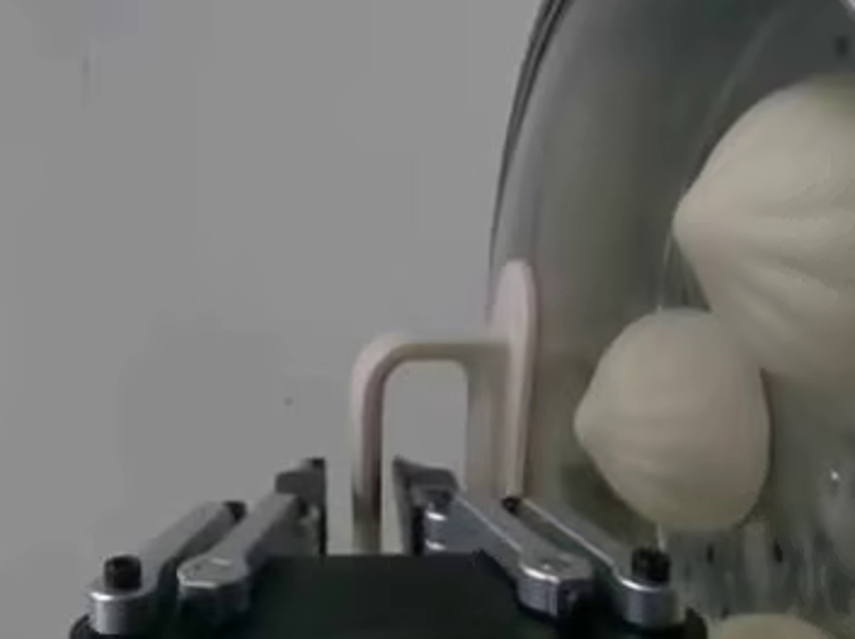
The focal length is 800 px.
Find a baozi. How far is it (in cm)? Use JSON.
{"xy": [669, 415], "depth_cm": 25.7}
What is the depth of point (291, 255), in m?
0.534
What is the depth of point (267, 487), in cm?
56.2
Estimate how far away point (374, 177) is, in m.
0.526
